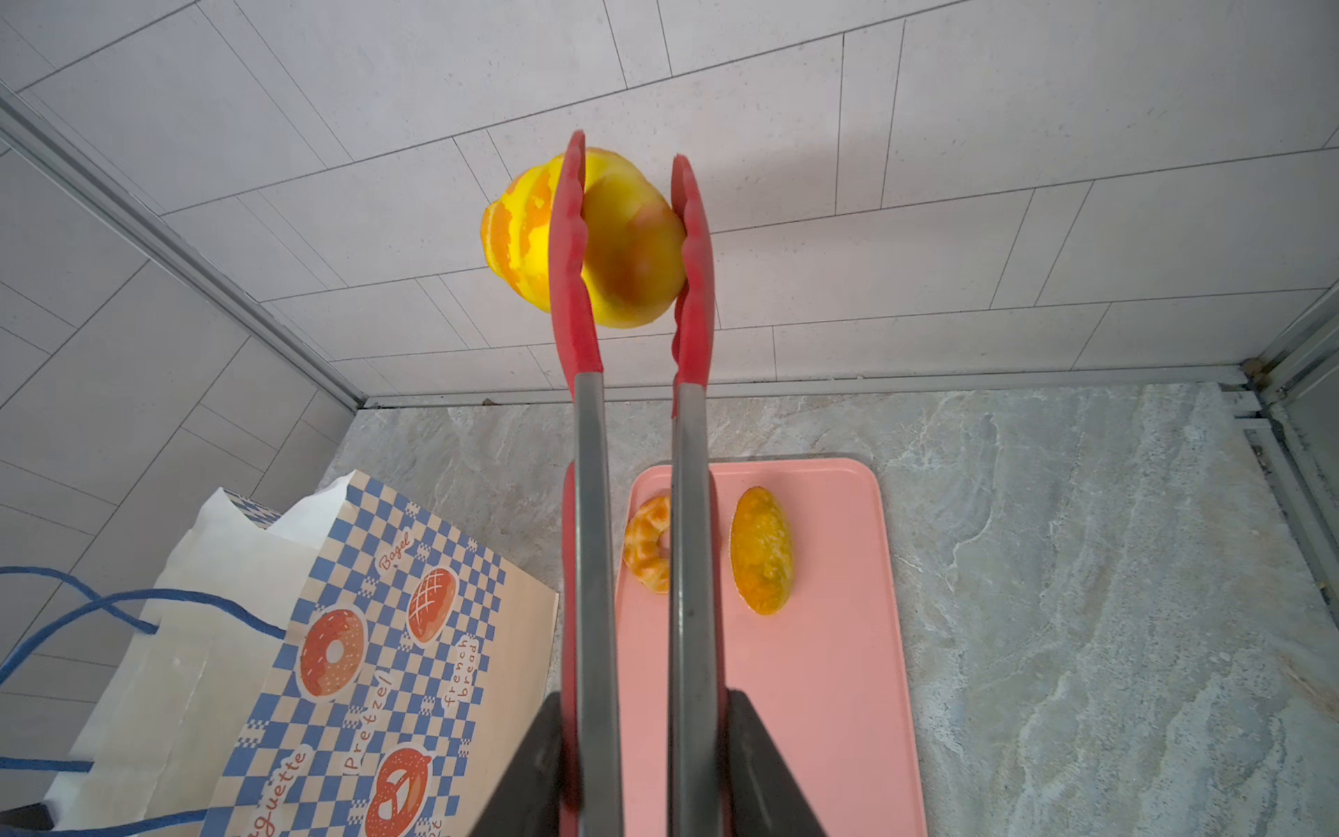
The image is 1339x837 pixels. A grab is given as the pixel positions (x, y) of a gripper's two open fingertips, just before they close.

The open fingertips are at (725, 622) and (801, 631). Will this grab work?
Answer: No

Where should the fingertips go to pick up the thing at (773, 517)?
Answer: [[724, 554], [803, 555]]

